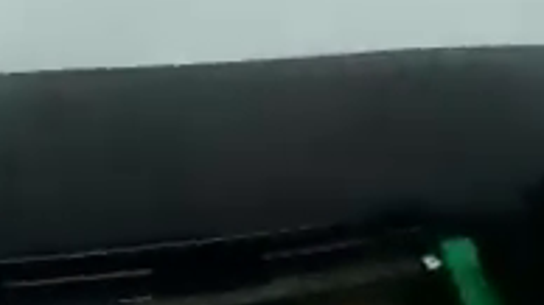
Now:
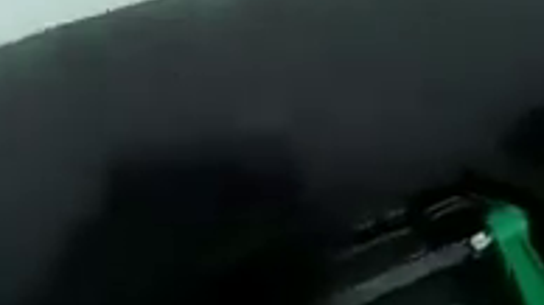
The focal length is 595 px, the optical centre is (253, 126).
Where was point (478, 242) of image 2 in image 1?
[429, 261]
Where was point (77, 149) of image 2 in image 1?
[73, 151]
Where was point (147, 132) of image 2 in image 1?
[140, 150]
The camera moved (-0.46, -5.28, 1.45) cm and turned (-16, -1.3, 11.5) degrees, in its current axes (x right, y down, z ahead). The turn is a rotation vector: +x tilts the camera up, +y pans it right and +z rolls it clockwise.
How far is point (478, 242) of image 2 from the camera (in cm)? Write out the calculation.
Same point in image 1: (429, 261)
Lens distortion: too large to triangulate
Estimated depth ≈ 16.1 cm
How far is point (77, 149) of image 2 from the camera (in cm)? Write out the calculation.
Same point in image 1: (73, 151)
Lens distortion: too large to triangulate
Estimated depth ≈ 23.1 cm
